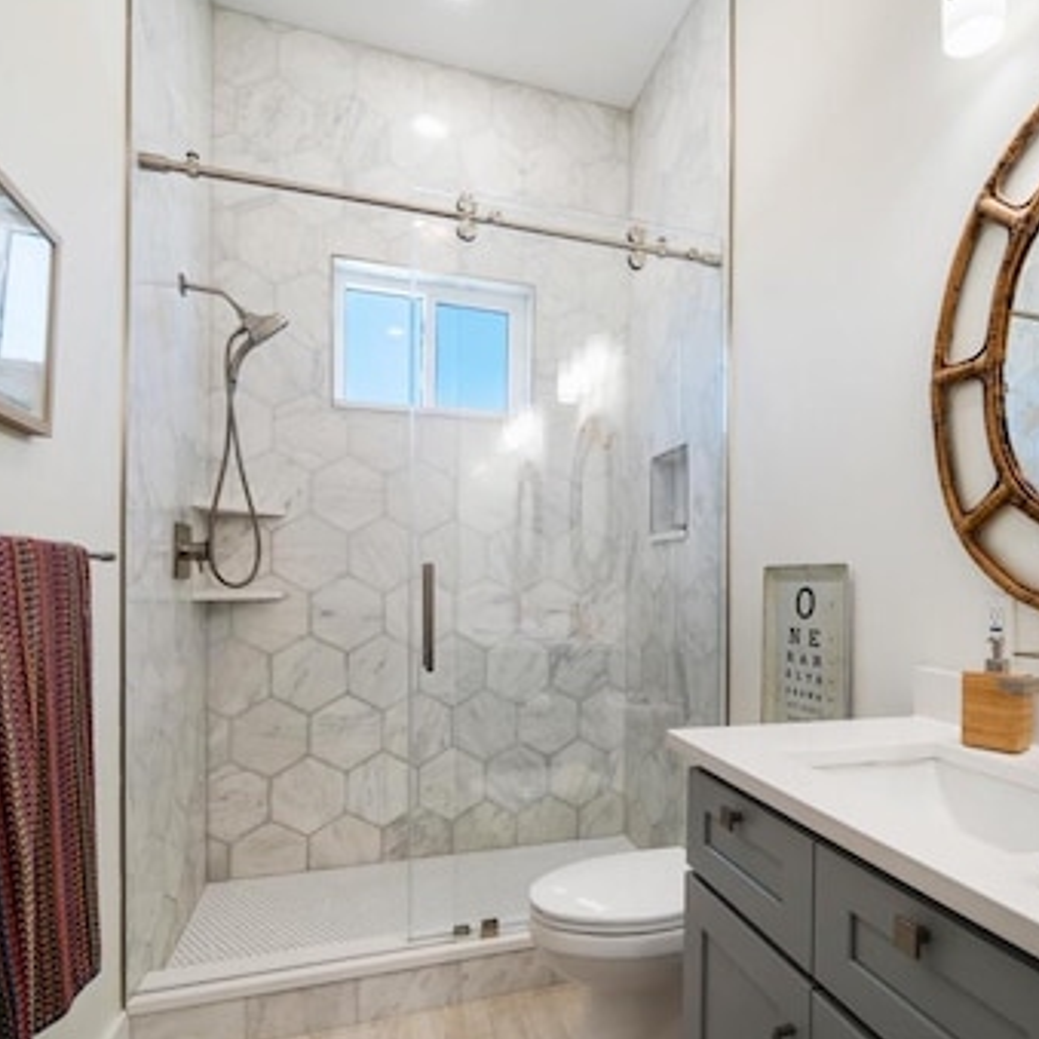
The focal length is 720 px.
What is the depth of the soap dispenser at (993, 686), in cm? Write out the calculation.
Edge pixels: (1000, 614), (997, 753)
Real size ≈ 21.2 cm
Size in the image = √((1000 - 997)² + (753 - 614)²) = 139 px
Distance from the camera = focal length × real size / size in the image = 720 × 21.2 / 139 = 109.8 cm
